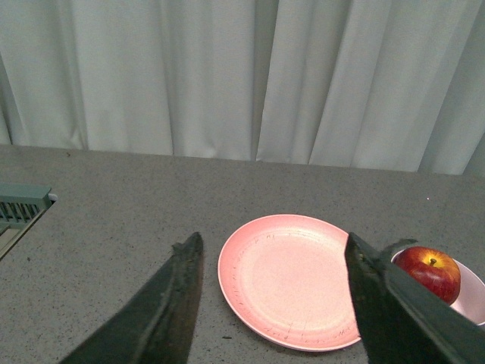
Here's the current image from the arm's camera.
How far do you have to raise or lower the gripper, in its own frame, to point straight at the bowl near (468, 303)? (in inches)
Move 10.4 in down.
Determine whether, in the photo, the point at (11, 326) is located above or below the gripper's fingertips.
In the photo, the point at (11, 326) is below the gripper's fingertips.
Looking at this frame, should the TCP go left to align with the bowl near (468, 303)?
Nope.
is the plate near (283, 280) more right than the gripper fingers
Yep.
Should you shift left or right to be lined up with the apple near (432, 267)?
Right.
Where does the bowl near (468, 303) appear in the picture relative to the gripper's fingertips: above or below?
The bowl near (468, 303) appears below the gripper's fingertips in the picture.
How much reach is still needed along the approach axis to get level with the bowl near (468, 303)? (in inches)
The bowl near (468, 303) is 7.3 in ahead.
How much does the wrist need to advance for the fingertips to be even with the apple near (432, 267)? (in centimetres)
I'd say 19.6 cm.
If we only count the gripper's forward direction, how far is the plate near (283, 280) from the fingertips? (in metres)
0.224 m along the approach axis.
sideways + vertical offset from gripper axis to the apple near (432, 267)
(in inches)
You'd move 9.0 in right and 8.2 in down.
